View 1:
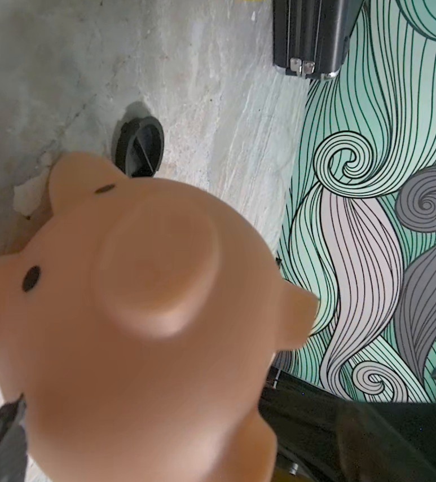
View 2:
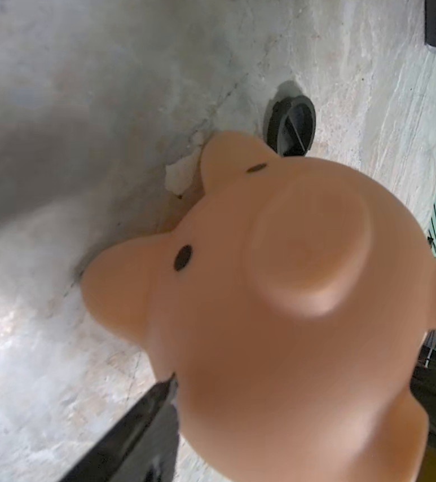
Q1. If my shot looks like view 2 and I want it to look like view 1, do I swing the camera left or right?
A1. right

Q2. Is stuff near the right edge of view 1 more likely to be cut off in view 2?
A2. yes

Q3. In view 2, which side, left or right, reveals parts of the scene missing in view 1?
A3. left

